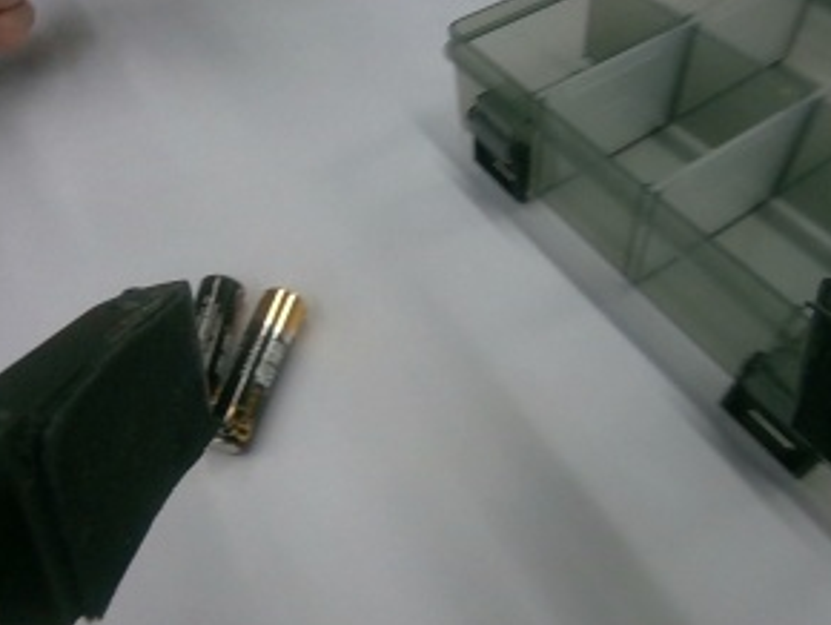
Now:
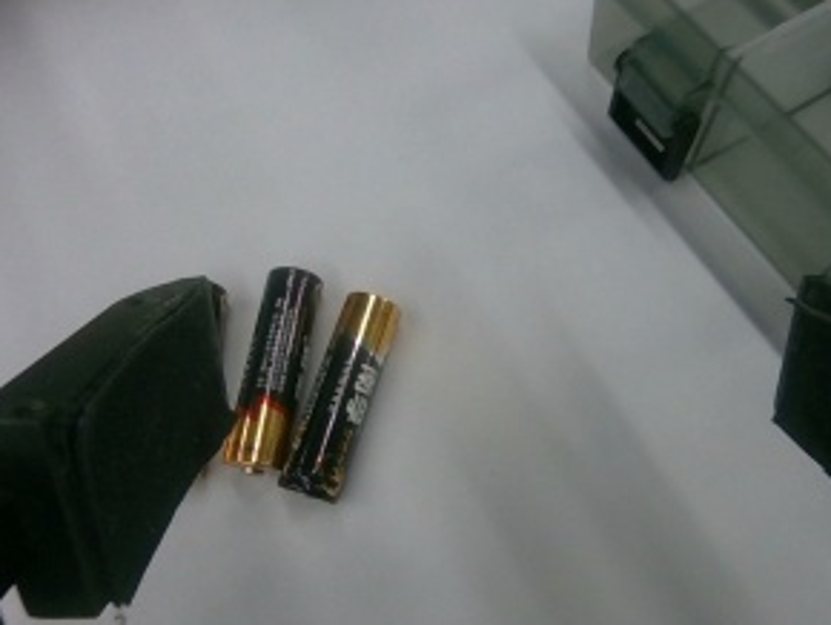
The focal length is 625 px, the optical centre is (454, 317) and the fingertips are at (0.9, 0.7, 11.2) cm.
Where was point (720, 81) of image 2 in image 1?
[535, 118]
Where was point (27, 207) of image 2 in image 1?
[6, 254]
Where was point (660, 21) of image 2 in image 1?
[495, 83]
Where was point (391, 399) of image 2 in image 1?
[297, 372]
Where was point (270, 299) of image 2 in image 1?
[200, 297]
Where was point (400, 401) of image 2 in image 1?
[305, 373]
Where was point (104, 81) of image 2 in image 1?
[78, 160]
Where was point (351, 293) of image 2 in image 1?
[265, 291]
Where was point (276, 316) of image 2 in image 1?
[203, 309]
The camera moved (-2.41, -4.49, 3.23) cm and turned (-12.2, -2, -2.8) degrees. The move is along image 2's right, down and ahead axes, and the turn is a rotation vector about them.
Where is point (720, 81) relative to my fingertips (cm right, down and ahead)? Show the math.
In image 1: (535, 118)
Lens distortion: small
Corrected for the turn = (535, 118) rotated by (12.2, 2, 2.8) degrees = (581, -38)
Parallax in x = 581 - 720 = -139 px
Pixels from centre = 581 - 454 = 127 px
Depth = (focal length × move right - pixels from centre × move ahead) / parallax = (625 × (-2.41) - 127 × 3.23) / (-139) = (-1506.25 - 410.21) / (-139) = -1916.46 / (-139) = 13.8 cm
Right of the camera = (x - centre x) × depth / focal length = (720 - 454) × 13.8 / 625 = 5.9 cm
Down from the camera = (y - centre y) × depth / focal length = (81 - 317) × 13.8 / 625 = -5.2 cm
Offset = (right, down, depth) - fingertips = (5.9, -5.2, 13.8) - (0.9, 0.7, 11.2) = (5.0, -5.9, 2.6) cm
Between the fingers? no
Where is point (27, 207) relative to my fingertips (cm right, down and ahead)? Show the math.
In image 1: (6, 254)
Lens distortion: small
Corrected for the turn = (6, 254) rotated by (12.2, 2, 2.8) degrees = (24, 95)
Parallax in y = 95 - 207 = -112 px
Pixels from centre = 95 - 317 = -222 px
Depth = (focal length × move down - pixels from centre × move ahead) / parallax = (625 × (-4.49) - (-222) × 3.23) / (-112) = (-2806.25 - (-717.06)) / (-112) = -2089.19 / (-112) = 18.7 cm
Right of the camera = (x - centre x) × depth / focal length = (27 - 454) × 18.7 / 625 = -12.8 cm
Down from the camera = (y - centre y) × depth / focal length = (207 - 317) × 18.7 / 625 = -3.3 cm
Offset = (right, down, depth) - fingertips = (-12.8, -3.3, 18.7) - (0.9, 0.7, 11.2) = (-13.7, -4.0, 7.5) cm
Between the fingers? no
